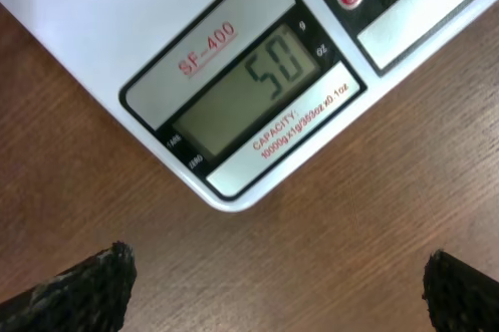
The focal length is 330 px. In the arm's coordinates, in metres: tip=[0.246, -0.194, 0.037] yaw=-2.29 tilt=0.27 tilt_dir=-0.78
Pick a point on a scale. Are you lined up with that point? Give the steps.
Scale: at (235, 61)
Going straight down, the gripper lands at: (282, 210)
Gap right in the picture ≈ -0.017 m
Gap up in the picture ≈ 0.060 m
Picture right, in the arm's axes = (cos(yaw), sin(yaw)) = (cos(-2.29), sin(-2.29)) = (-0.659, -0.752)
Picture up, in the arm's axes = (-sin(yaw), cos(yaw)) = (0.752, -0.659)
Move = gap right × picture right + gap up × picture up = -0.017 × (-0.659, -0.752) + 0.060 × (0.752, -0.659) = (0.056, -0.027) m
New position = tip + move = (0.246, -0.194) + (0.056, -0.027) = (0.302, -0.221) m
Distance to move = √(0.056² + (-0.027)²) = 0.062 m
Lined up (within 0.02 m)? 0.062 ≥ 0.02, so no
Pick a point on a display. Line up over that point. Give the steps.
Display: at (270, 74)
Going straight down, the gripper lands at: (282, 210)
Gap right in the picture ≈ -0.004 m
Gap up in the picture ≈ 0.056 m
Picture right, in the arm's axes = (cos(yaw), sin(yaw)) = (cos(-2.29), sin(-2.29)) = (-0.659, -0.752)
Picture up, in the arm's axes = (-sin(yaw), cos(yaw)) = (0.752, -0.659)
Move = gap right × picture right + gap up × picture up = -0.004 × (-0.659, -0.752) + 0.056 × (0.752, -0.659) = (0.045, -0.034) m
New position = tip + move = (0.246, -0.194) + (0.045, -0.034) = (0.291, -0.228) m
Distance to move = √(0.045² + (-0.034)²) = 0.056 m
Lined up before the move (within 0.02 m)? 0.056 ≥ 0.02, so no
